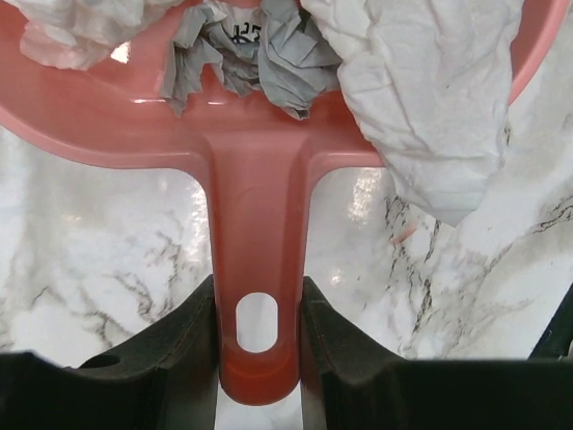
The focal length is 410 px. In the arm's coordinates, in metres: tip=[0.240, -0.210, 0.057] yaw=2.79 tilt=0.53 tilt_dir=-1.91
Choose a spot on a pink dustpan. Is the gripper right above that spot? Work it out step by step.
Pink dustpan: pixel (256, 189)
Spot straight below the gripper: (265, 245)
Error right in the picture ≈ 0.001 m
Error up in the picture ≈ 0.044 m
Picture right, in the arm's axes = (cos(yaw), sin(yaw)) = (cos(2.79), sin(2.79)) = (-0.939, 0.344)
Picture up, in the arm's axes = (-sin(yaw), cos(yaw)) = (-0.344, -0.939)
Move = error right × picture right + error up × picture up = 0.001 × (-0.939, 0.344) + 0.044 × (-0.344, -0.939) = (-0.016, -0.041) m
Target = tip + move = (0.240, -0.210) + (-0.016, -0.041) = (0.224, -0.251) m
Distance to move = √((-0.016)² + (-0.041)²) = 0.044 m
Lined up (within 0.02 m)? 0.044 ≥ 0.02, so no
